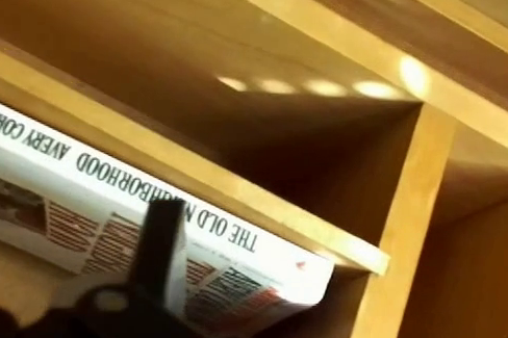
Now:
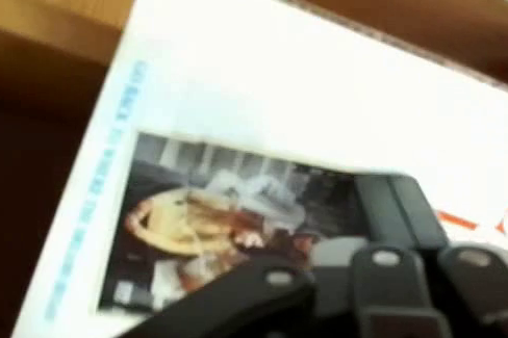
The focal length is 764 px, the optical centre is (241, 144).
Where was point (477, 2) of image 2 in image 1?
[206, 86]
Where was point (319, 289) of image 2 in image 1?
on the gripper
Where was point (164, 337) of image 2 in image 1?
on the gripper
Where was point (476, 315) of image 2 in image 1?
on the gripper
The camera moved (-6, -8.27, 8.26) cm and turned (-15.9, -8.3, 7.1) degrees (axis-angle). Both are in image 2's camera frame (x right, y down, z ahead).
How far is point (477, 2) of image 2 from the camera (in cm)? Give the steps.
Same point in image 1: (206, 86)
Lens distortion: small
Without the rotation = (206, 86) rotated by (15.9, 8.3, -7.1) degrees = (297, -140)
Parallax in x = 297 - 477 = -180 px
Pixels from centre = 297 - 241 = 56 px
Depth = (focal length × move right - pixels from centre × move ahead) / parallax = (764 × (-6) - 56 × 8.26) / (-180) = (-4584 - 462.56) / (-180) = -5046.56 / (-180) = 28.0 cm
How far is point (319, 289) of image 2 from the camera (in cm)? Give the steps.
Same point in image 1: it moves with the camera, so can't triangulate
Depth by eye ≈ 12.7 cm
